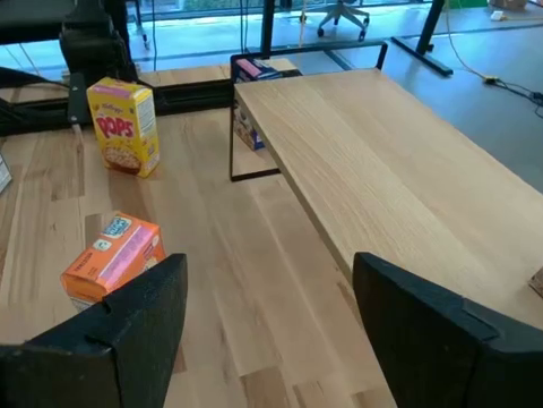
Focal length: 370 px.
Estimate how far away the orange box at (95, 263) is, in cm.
26.9
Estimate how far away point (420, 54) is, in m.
3.055
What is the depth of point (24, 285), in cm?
39.7
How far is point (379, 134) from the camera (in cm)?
36.5
